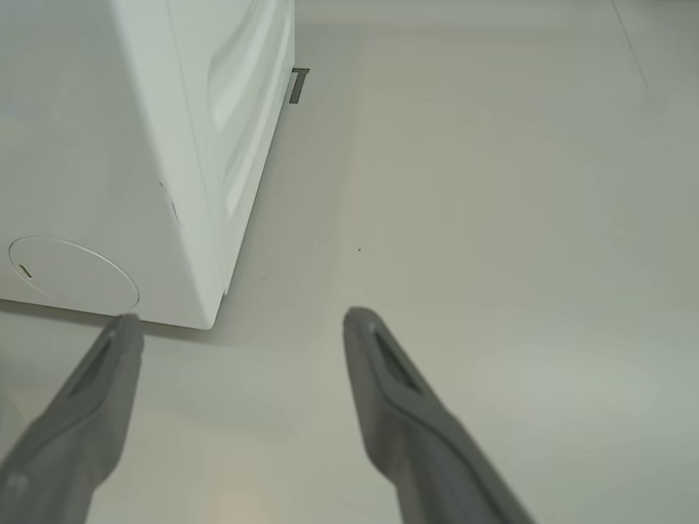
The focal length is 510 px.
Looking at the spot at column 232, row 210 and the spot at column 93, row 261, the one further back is the spot at column 232, row 210.
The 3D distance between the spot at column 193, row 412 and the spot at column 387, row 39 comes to 582 millimetres.
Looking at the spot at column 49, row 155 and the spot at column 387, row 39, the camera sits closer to the spot at column 49, row 155.
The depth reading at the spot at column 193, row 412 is 405 millimetres.
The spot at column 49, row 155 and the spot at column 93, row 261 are 107 millimetres apart.
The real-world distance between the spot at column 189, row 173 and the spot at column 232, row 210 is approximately 120 millimetres.
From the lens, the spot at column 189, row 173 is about 303 millimetres away.
